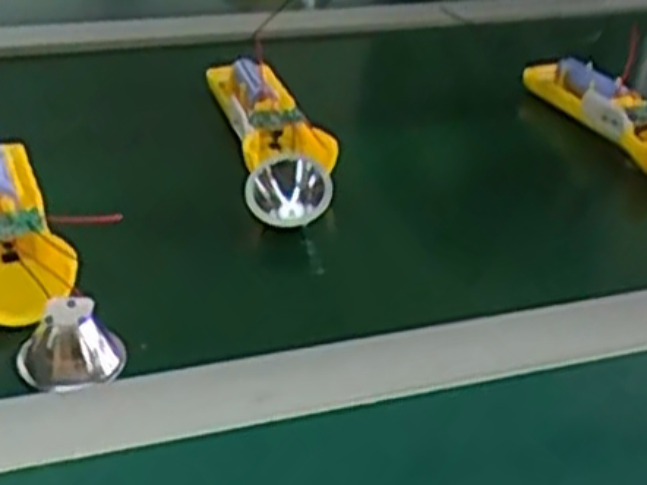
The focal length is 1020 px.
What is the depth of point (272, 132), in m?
0.593
